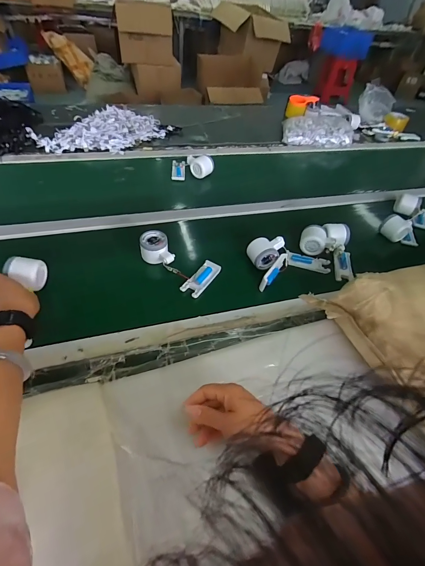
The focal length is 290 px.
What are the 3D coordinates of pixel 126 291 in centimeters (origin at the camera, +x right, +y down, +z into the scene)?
(-24.7, 2.4, 83.3)

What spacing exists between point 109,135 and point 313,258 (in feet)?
2.444

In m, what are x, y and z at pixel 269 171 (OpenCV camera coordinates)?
(0.221, -0.437, 1.132)

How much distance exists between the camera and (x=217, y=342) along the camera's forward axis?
52.6 cm

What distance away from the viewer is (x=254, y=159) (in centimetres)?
109.2

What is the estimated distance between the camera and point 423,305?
43.3 cm

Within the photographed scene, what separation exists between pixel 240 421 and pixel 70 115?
1.233 m

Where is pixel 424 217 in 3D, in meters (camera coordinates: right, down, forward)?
(0.624, -0.193, 0.853)

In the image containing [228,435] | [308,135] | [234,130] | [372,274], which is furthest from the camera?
[234,130]

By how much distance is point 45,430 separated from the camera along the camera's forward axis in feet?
1.248

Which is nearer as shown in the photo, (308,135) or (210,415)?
(210,415)

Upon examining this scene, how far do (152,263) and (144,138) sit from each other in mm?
605

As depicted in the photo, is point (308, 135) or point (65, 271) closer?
point (65, 271)

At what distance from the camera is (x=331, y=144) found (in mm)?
1087

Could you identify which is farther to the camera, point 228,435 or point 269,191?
point 269,191

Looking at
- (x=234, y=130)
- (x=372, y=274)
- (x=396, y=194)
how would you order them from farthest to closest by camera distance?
(x=234, y=130)
(x=396, y=194)
(x=372, y=274)

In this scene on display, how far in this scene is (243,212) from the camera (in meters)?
0.832

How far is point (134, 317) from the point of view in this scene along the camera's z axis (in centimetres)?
83.9

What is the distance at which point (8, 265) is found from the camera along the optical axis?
50.8cm

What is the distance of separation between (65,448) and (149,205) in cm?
63.8

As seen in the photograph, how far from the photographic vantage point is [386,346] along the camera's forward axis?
0.428m

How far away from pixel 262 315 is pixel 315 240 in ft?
0.808

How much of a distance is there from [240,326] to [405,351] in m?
0.259
